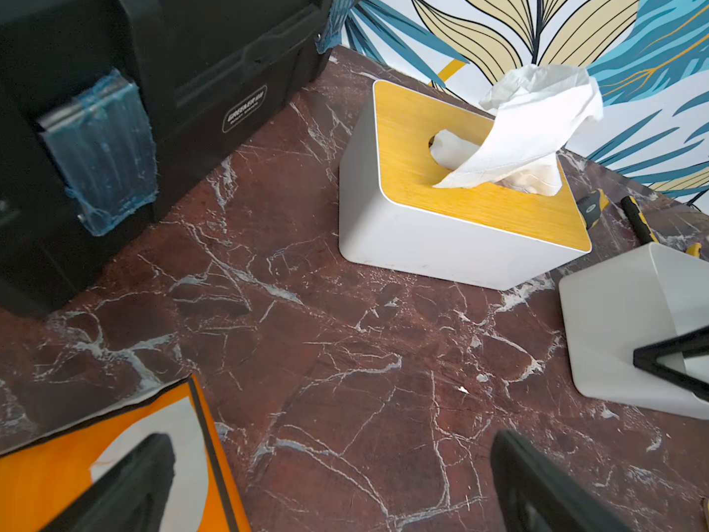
how far the surface at (246, 238) from the surface at (263, 336)
(Unit: cm) Leave out the unit.
Answer: 8.2
Kindly provide the distance between the orange tissue pack seen at (30, 475) and the surface at (60, 475). (Unit: cm) Leave out the unit.
Answer: 1.1
How far off is the surface at (328, 495) from whoever took this picture, in cm? Leave out the unit.
Answer: 23.3
Depth estimate for the surface at (584, 390), please. (Unit: cm) Leave out the unit.
Answer: 36.0
